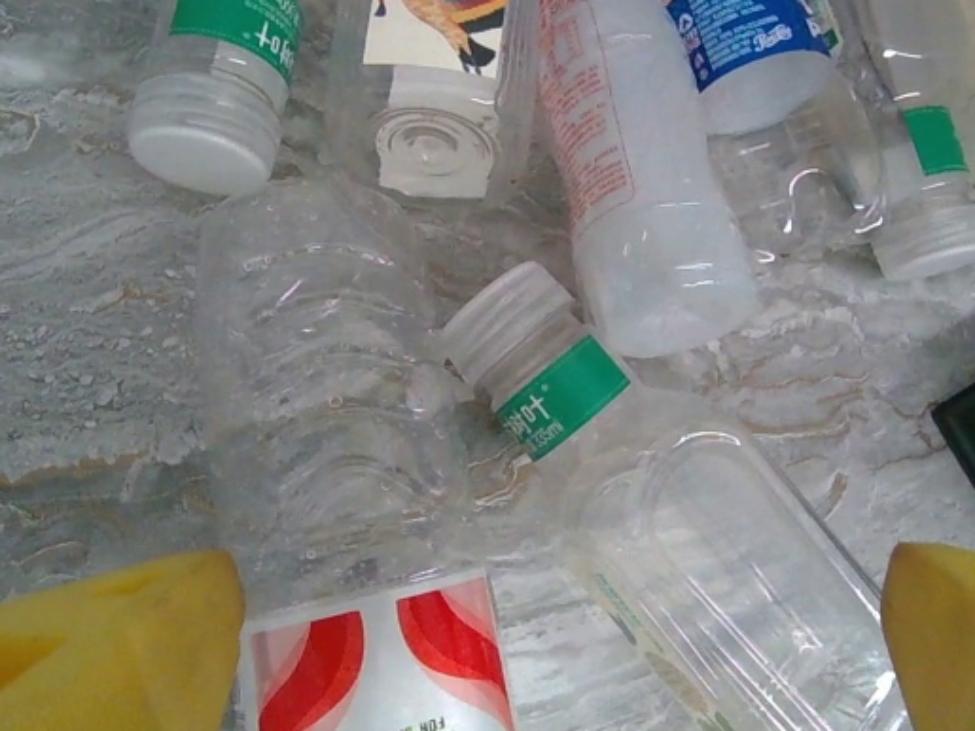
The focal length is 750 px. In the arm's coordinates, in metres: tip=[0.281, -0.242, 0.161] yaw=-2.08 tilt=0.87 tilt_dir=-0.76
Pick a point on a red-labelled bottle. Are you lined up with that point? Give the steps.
Red-labelled bottle: at (379, 688)
Spot straight below the gripper: (456, 598)
Error right in the picture ≈ -0.015 m
Error up in the picture ≈ -0.018 m
Picture right, in the arm's axes = (cos(yaw), sin(yaw)) = (cos(-2.08), sin(-2.08)) = (-0.487, -0.873)
Picture up, in the arm's axes = (-sin(yaw), cos(yaw)) = (0.873, -0.487)
Move = error right * picture right + error up * picture up = -0.015 * (-0.487, -0.873) + (-0.018) * (0.873, -0.487) = (-0.008, 0.022) m
Goal = tip + move = (0.281, -0.242) + (-0.008, 0.022) = (0.273, -0.220) m
Length of the move = sqrt((-0.008)^2 + 0.022^2) = 0.023 m
Lined up (within 0.02 m)? 0.023 >= 0.02, so no
